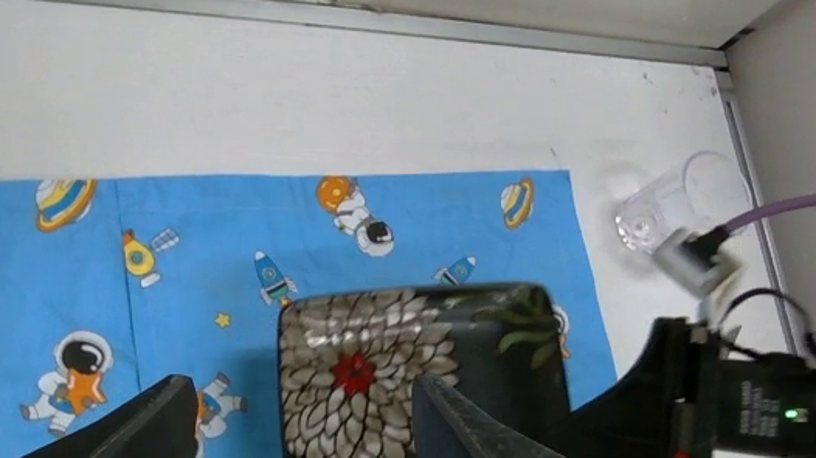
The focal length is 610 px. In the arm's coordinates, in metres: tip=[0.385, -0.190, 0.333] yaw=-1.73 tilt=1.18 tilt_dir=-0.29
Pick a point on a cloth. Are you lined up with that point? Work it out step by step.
Cloth: at (90, 287)
Going straight down, the gripper lands at: (179, 452)
Gap right in the image ≈ -0.071 m
Gap up in the image ≈ 0.116 m
Image right, in the arm's axes = (cos(yaw), sin(yaw)) = (cos(-1.73), sin(-1.73)) = (-0.159, -0.987)
Image up, in the arm's axes = (-sin(yaw), cos(yaw)) = (0.987, -0.159)
Move = gap right · image right + gap up · image up = -0.071 · (-0.159, -0.987) + 0.116 · (0.987, -0.159) = (0.126, 0.052) m
Target = tip + move = (0.385, -0.190) + (0.126, 0.052) = (0.511, -0.138) m
Length of the move = √(0.126² + 0.052²) = 0.136 m
Lined up (within 0.02 m)? 0.136 ≥ 0.02, so no
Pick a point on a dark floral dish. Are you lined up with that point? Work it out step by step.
Dark floral dish: at (356, 350)
Going straight down, the gripper lands at: (179, 452)
Gap right in the image ≈ 0.094 m
Gap up in the image ≈ 0.058 m
Image right, in the arm's axes = (cos(yaw), sin(yaw)) = (cos(-1.73), sin(-1.73)) = (-0.159, -0.987)
Image up, in the arm's axes = (-sin(yaw), cos(yaw)) = (0.987, -0.159)
Move = gap right · image right + gap up · image up = 0.094 · (-0.159, -0.987) + 0.058 · (0.987, -0.159) = (0.042, -0.102) m
Target = tip + move = (0.385, -0.190) + (0.042, -0.102) = (0.427, -0.292) m
Length of the move = √(0.042² + (-0.102)²) = 0.110 m
Lined up (within 0.02 m)? 0.110 ≥ 0.02, so no
